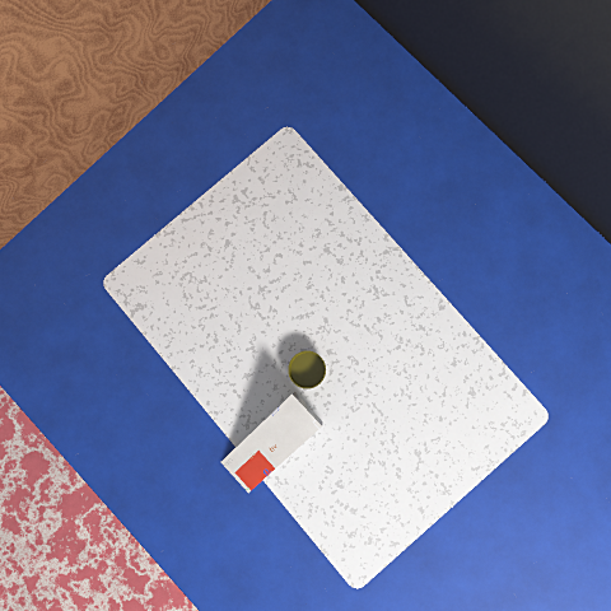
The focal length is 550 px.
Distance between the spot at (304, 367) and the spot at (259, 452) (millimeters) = 153 mm
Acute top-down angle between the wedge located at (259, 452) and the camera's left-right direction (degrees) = 43°
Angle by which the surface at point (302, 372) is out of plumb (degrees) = 90°
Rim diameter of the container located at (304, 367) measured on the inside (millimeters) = 57 mm
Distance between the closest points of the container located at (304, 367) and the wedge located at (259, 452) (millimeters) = 11 mm
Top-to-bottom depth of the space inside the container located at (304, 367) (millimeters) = 21 mm
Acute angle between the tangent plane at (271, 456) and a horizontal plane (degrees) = 21°
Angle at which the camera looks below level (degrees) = 84°
